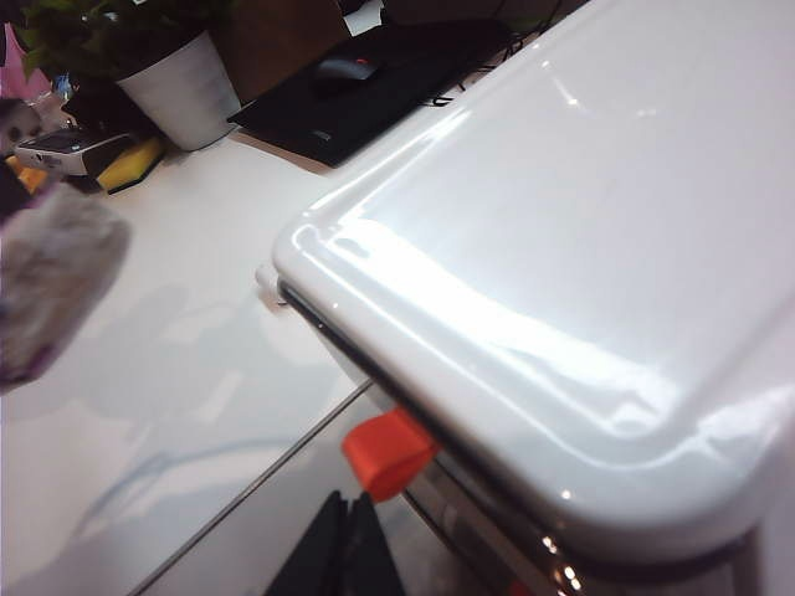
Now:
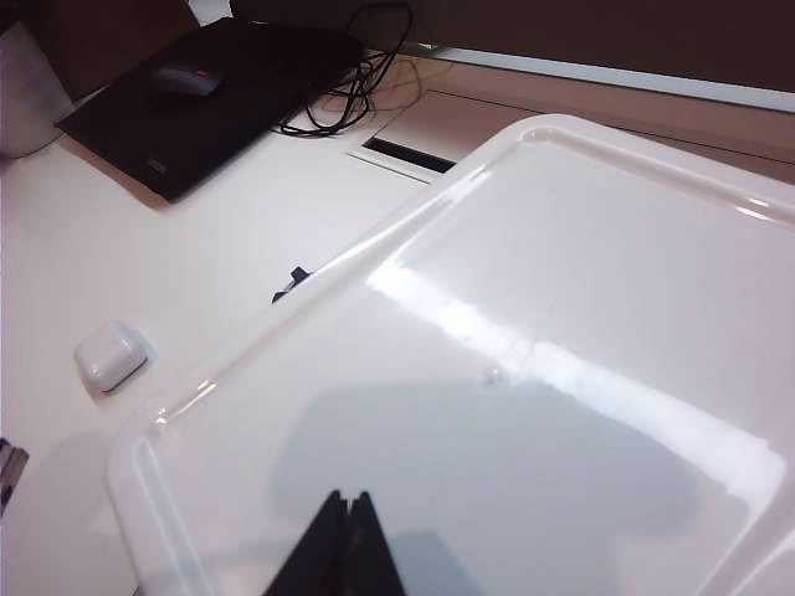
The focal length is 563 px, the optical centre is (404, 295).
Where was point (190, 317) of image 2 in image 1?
hidden
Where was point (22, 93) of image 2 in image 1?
[202, 93]
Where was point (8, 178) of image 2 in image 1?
[185, 166]
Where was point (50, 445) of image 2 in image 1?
[233, 347]
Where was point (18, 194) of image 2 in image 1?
[195, 176]
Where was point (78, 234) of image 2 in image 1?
[250, 197]
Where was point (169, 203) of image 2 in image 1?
[331, 168]
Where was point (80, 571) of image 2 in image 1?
[264, 438]
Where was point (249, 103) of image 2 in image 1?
[403, 82]
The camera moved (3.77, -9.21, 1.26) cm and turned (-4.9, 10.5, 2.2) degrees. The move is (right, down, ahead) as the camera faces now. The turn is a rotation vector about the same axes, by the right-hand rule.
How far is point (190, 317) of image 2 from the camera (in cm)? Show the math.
In image 1: hidden, so can't triangulate
Depth: about 43.3 cm
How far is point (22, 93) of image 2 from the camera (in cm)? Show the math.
In image 1: (202, 93)
Lens distortion: small
Without the rotation = (202, 93) rotated by (4.9, -10.5, -2.2) degrees = (55, 26)
Parallax in y = 26 - 93 = -67 px
Pixels from centre = 26 - 295 = -269 px
Depth = (focal length * move down - pixels from centre * move ahead) / parallax = (563 * (-9.21) - (-269) * 1.26) / (-67) = (-5185.23 - (-338.94)) / (-67) = -4846.29 / (-67) = 72.3 cm
